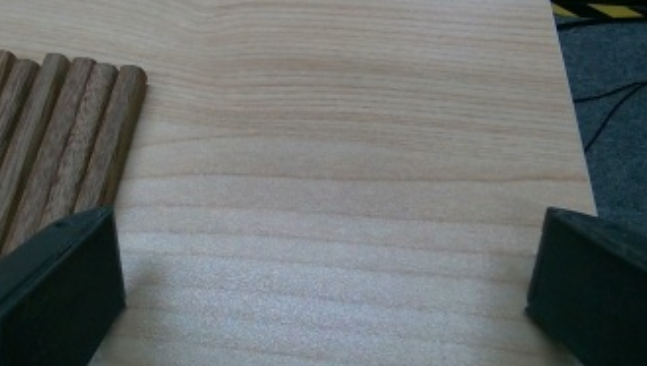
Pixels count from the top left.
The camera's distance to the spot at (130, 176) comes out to 11cm.
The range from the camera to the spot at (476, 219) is 11cm.
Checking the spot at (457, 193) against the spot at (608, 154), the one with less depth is the spot at (457, 193).
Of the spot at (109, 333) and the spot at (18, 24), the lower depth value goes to the spot at (109, 333).
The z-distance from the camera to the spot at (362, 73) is 13cm.
